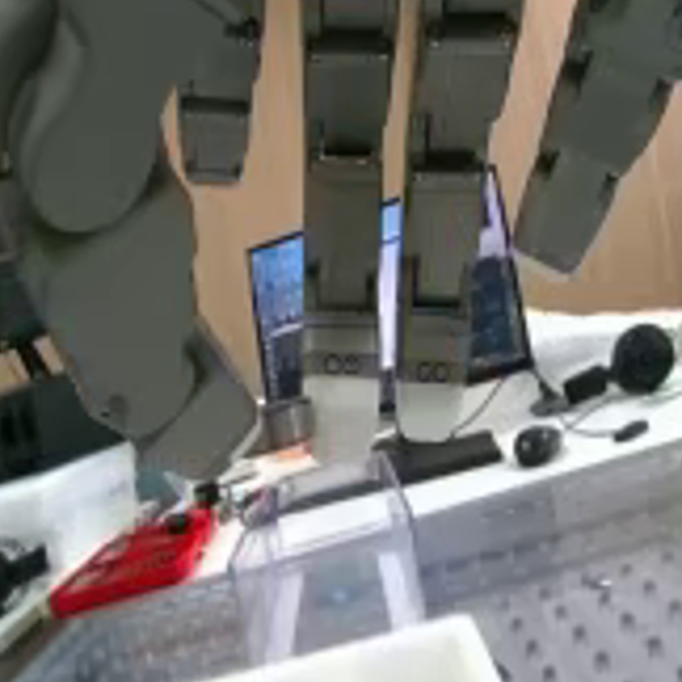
1. Identify the one closer to the camera: the spot at pixel (271, 191) or the spot at pixel (549, 359).
The spot at pixel (549, 359).
2. If I'm looking through this camera, how far away is the lit monitor at (279, 309)?
Around 3.9 feet.
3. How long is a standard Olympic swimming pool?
A standard Olympic swimming pool is 50 metres long.
4. Estimate the camera's range to the spot at pixel (2, 385).
Around 8.8 feet.
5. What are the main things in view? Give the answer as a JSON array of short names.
["grey robot hand", "lit screens", "white desk", "red plastic object", "clear plastic container", "black cables"]
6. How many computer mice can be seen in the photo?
There is one computer mouse.
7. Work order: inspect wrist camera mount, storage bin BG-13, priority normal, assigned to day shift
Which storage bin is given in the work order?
BG-13
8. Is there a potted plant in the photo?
No, there isn't.
